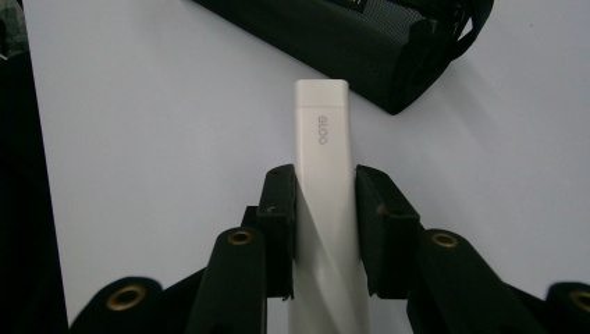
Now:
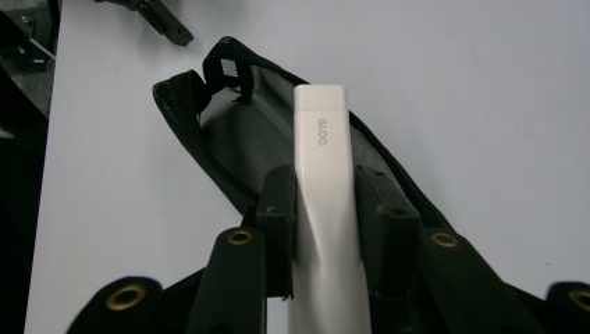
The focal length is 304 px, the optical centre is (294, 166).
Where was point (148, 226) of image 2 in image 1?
[148, 70]
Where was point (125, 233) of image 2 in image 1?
[127, 79]
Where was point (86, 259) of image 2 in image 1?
[93, 108]
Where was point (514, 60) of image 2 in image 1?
out of view
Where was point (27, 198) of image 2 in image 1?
[17, 118]
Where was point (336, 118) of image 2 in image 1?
moved
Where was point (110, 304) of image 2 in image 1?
on the gripper
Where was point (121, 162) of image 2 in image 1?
[107, 26]
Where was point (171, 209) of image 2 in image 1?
[168, 52]
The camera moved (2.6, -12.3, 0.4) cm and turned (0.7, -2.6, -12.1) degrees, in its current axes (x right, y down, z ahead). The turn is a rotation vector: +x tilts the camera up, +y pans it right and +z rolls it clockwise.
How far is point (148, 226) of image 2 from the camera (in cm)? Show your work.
Match in image 1: (148, 70)
Lens distortion: small
Without the rotation = (148, 70) rotated by (-0.7, 2.6, 12.1) degrees = (187, 49)
Disparity in y = 49 - 226 = -177 px
Pixels from centre = 49 - 166 = -117 px
Depth = (focal length * move down - pixels from centre * move ahead) / disparity = (304 * (-12.3) - (-117) * 0.4) / (-177) = (-3739.2 - (-46.8)) / (-177) = -3692.4 / (-177) = 20.9 cm
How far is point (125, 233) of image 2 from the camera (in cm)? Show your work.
Match in image 1: (127, 79)
Lens distortion: small
Without the rotation = (127, 79) rotated by (-0.7, 2.6, 12.1) degrees = (166, 54)
Disparity in y = 54 - 233 = -179 px
Pixels from centre = 54 - 166 = -112 px
Depth = (focal length * move down - pixels from centre * move ahead) / disparity = (304 * (-12.3) - (-112) * 0.4) / (-179) = (-3739.2 - (-44.8)) / (-179) = -3694.4 / (-179) = 20.6 cm
